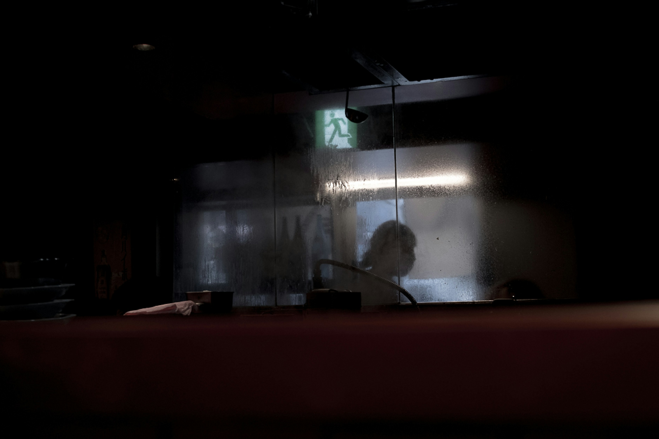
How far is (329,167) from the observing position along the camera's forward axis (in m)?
3.09

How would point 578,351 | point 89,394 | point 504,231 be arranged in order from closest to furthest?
point 578,351 → point 89,394 → point 504,231

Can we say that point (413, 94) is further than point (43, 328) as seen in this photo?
Yes

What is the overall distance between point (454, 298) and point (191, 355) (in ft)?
7.80

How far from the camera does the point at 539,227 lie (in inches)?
108

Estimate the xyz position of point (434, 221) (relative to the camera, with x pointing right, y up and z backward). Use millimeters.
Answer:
(611, -14, -2900)

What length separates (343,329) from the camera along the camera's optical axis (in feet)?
2.05

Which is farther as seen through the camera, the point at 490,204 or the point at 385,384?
the point at 490,204

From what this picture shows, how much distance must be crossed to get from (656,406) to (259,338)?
47 cm

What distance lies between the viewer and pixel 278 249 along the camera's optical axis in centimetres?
315

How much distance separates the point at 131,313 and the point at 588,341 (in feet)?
4.42

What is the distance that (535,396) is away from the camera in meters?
0.58

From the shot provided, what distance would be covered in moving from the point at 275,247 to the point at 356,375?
2.57 m

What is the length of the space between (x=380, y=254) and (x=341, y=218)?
0.32 m

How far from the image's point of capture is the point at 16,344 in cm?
73

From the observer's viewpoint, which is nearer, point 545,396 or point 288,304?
point 545,396

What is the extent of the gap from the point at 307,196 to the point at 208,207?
675mm

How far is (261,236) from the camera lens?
319cm

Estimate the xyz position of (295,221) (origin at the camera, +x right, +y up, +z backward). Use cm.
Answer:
(-22, -1, -313)

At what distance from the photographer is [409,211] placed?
295 cm

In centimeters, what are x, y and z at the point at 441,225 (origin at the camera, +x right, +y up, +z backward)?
(65, -4, -288)

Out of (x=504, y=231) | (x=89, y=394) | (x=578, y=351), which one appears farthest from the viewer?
(x=504, y=231)

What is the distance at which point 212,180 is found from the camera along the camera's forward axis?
3.29 meters
